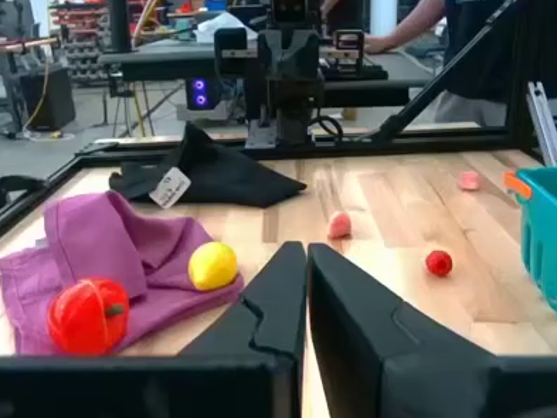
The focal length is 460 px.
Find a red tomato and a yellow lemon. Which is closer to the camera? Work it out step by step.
Red tomato: at (91, 306), depth ≈ 33.4 cm
Yellow lemon: at (213, 260), depth ≈ 40.7 cm
Depths: 33.4 < 40.7
Closer to the camera: red tomato
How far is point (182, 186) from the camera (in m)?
0.617
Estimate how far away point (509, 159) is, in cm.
69.9
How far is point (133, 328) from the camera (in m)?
0.369
